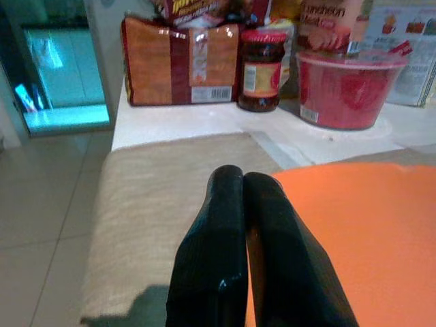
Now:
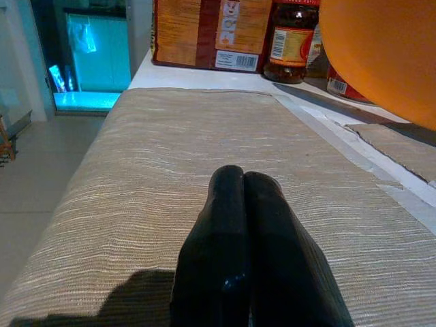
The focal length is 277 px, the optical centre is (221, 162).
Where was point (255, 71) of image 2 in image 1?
[230, 100]
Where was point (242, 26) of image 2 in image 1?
[212, 63]
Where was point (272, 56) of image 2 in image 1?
[245, 88]
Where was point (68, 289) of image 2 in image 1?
out of view
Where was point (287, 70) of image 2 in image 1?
[261, 101]
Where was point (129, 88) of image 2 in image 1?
[114, 146]
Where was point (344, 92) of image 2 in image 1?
[316, 121]
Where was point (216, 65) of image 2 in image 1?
[193, 100]
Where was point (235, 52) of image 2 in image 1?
[209, 87]
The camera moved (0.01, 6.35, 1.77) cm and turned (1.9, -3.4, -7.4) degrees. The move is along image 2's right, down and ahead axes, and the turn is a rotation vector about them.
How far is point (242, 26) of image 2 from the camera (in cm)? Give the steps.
Same point in image 1: (212, 63)
Lens distortion: small
With the camera's turn undone = (212, 63) rotated by (-1.9, 3.4, 7.4) degrees = (241, 74)
Disparity in y = 74 - 26 = 48 px
Pixels from centre = 74 - 162 = -88 px
Depth = (focal length * move down - pixels from centre * move ahead) / disparity = (277 * 6.35 - (-88) * 1.77) / 48 = (1758.95 - (-155.76)) / 48 = 1914.71 / 48 = 39.9 cm
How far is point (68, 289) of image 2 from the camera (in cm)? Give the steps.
Same point in image 1: out of view, so can't triangulate
Estimated depth ≈ 9.8 cm
